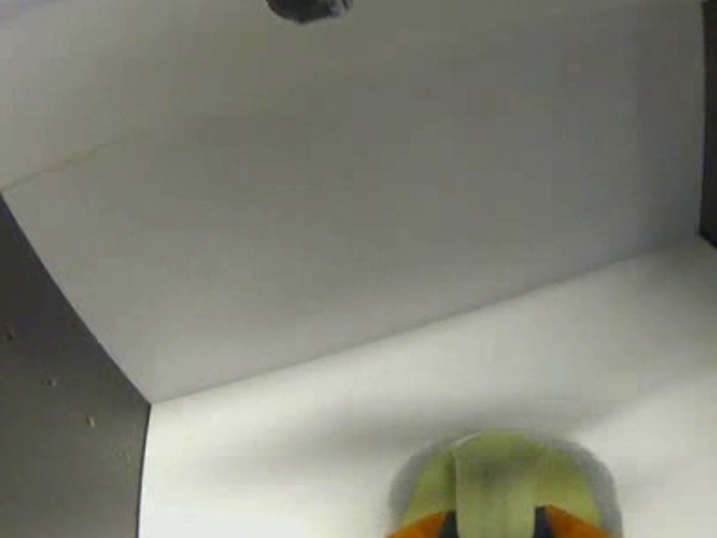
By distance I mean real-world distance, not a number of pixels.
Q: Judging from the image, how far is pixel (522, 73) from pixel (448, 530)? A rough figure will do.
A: 22 cm
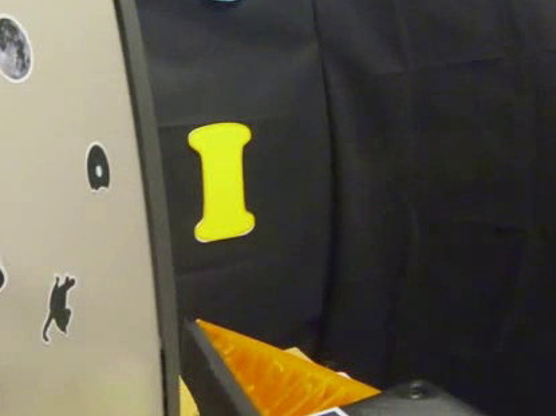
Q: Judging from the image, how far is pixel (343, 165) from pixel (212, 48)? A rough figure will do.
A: 45 cm
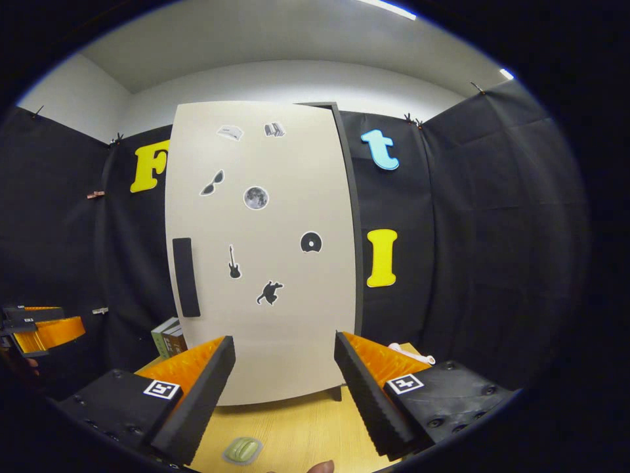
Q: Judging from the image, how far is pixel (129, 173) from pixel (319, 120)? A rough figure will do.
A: 94 cm
